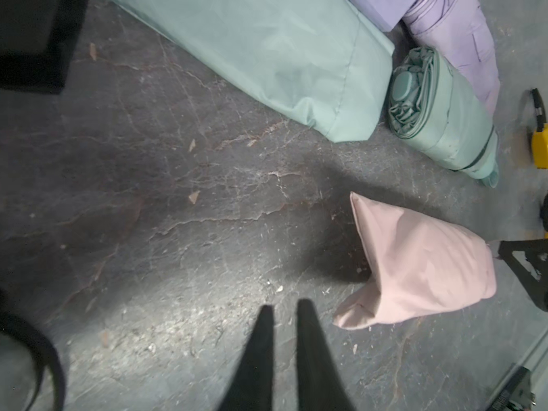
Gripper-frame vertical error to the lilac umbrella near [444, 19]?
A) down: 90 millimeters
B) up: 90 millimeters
B
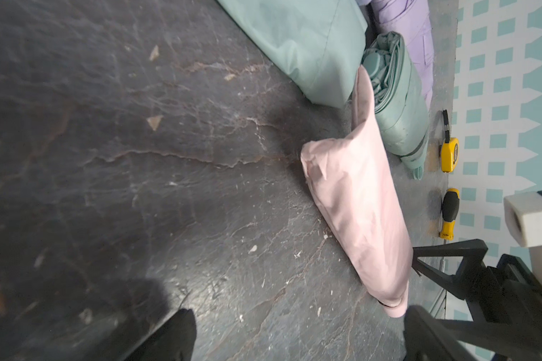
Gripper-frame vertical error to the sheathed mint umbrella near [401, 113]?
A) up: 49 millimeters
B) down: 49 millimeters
A
